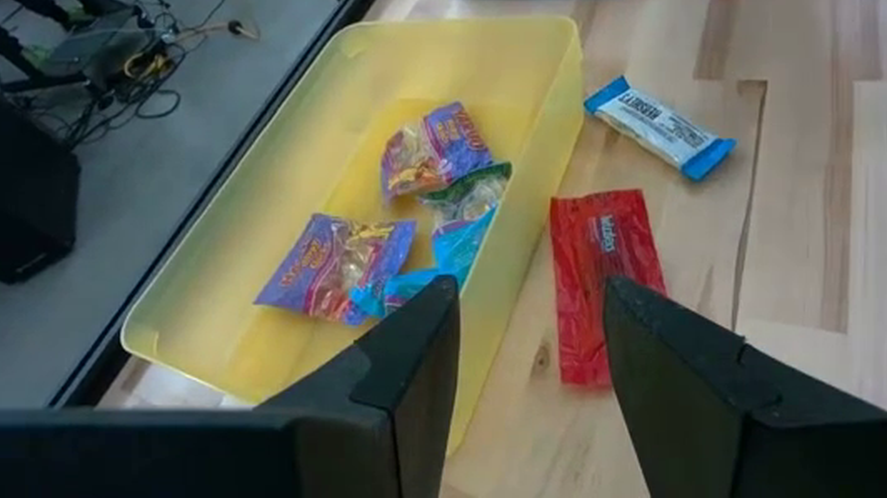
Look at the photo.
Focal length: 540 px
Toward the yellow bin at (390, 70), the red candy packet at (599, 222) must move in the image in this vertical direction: up.
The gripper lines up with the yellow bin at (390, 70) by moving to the left.
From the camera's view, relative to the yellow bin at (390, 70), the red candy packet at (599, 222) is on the right.
